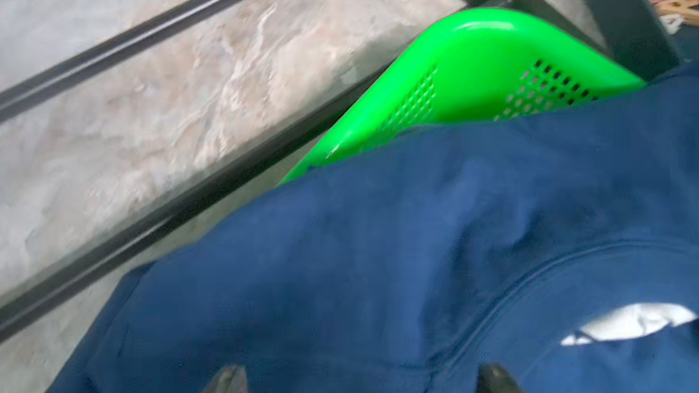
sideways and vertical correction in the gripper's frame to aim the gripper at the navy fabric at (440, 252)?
right: 36 mm, down: 30 mm

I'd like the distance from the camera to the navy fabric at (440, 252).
around 179 mm

